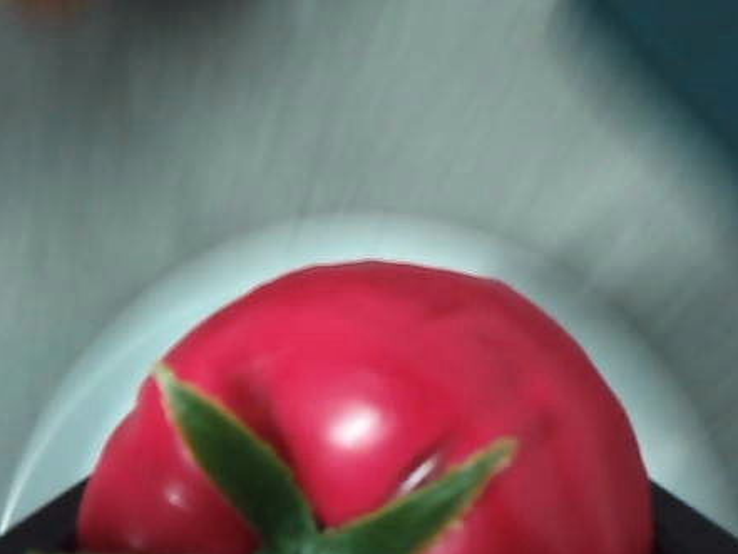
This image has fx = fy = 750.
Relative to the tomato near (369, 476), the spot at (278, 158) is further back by 14 centimetres.
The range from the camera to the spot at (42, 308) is 22 centimetres.
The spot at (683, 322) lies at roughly 20 centimetres from the camera.
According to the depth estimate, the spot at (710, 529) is 9 centimetres from the camera.
